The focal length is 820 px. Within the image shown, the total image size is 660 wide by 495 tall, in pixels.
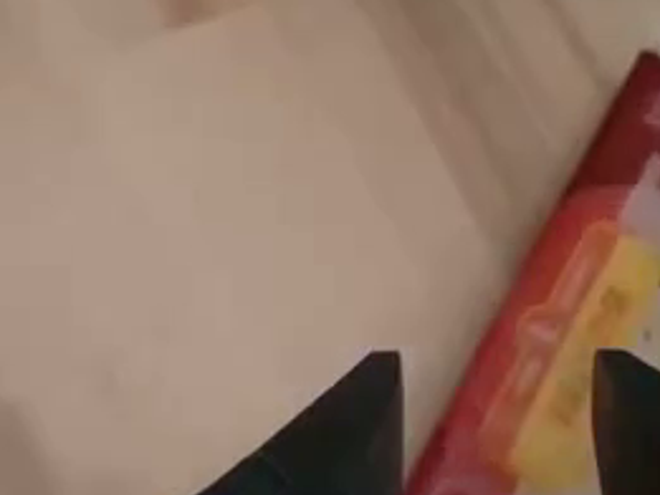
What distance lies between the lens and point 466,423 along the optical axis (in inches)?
6.83

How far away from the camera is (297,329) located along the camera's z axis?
0.184 m

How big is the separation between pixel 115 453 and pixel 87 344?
0.024 metres

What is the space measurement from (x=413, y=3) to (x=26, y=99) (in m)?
0.097

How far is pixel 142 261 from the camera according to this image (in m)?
0.187

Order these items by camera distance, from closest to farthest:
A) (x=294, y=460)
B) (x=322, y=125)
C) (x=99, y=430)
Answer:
(x=294, y=460) < (x=99, y=430) < (x=322, y=125)

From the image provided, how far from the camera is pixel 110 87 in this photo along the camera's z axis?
0.653 feet

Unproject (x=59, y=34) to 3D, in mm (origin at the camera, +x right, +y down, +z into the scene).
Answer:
(-63, -51, 202)

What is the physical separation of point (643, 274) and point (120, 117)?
0.418 ft

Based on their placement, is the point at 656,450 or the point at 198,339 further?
the point at 198,339

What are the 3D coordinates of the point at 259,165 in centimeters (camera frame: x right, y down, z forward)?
(-1.6, -1.9, 19.6)

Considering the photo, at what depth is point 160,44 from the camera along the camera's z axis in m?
0.203

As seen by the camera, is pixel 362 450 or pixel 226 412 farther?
pixel 226 412

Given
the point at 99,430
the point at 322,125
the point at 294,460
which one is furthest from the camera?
the point at 322,125

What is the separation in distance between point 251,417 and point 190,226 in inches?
1.78

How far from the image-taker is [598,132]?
0.663ft

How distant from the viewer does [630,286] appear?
18.4 cm

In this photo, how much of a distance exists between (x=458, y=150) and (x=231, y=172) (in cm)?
5.5

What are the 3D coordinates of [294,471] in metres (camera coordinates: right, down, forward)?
(-0.003, 0.019, 0.072)

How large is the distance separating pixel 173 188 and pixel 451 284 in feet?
0.221

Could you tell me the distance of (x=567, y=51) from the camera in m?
0.211

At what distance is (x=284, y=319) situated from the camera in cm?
18.5

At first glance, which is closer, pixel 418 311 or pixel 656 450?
pixel 656 450
